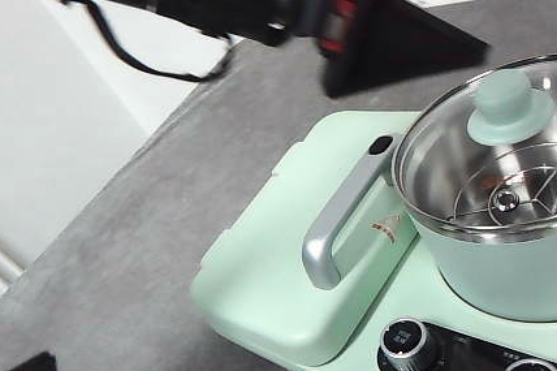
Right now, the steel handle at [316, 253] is 31 cm from the gripper tips.
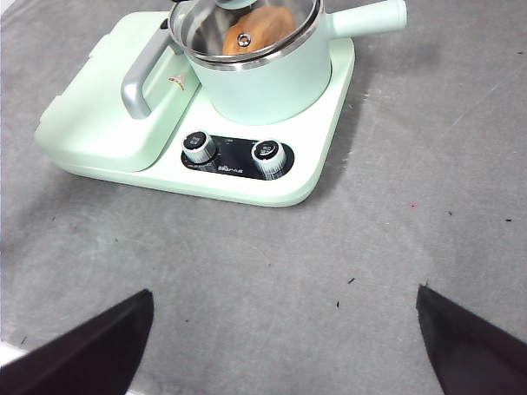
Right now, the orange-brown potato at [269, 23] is 35 cm from the gripper tips.
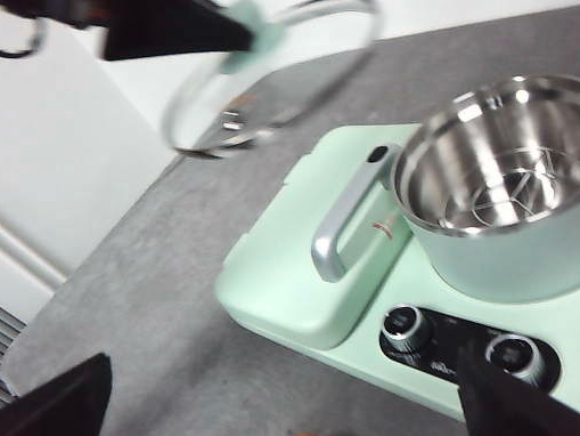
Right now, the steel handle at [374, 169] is 34 cm from the gripper tips.
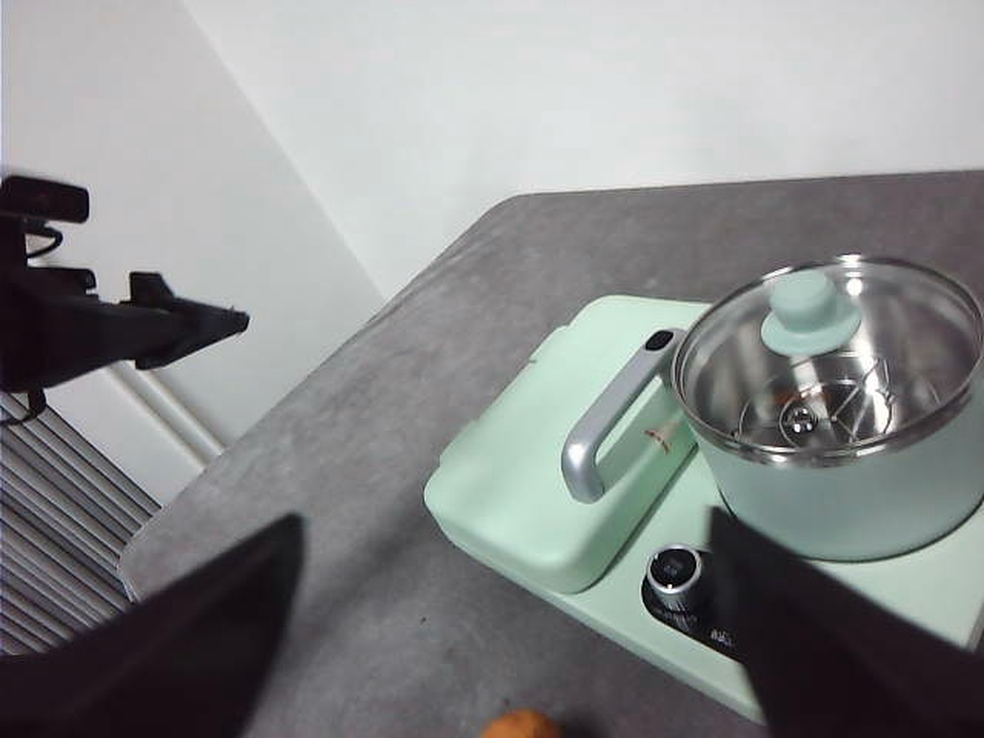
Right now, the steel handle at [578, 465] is 31 cm from the gripper tips.
